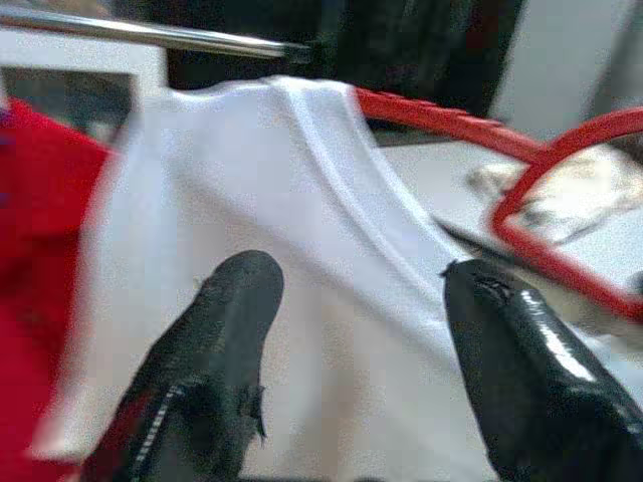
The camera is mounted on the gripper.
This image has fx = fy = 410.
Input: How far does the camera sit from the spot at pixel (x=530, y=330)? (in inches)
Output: Looks like 2.6 inches.
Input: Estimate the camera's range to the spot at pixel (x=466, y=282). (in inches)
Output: The depth is 3.3 inches.
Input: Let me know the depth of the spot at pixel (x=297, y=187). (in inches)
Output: Its depth is about 5.9 inches.
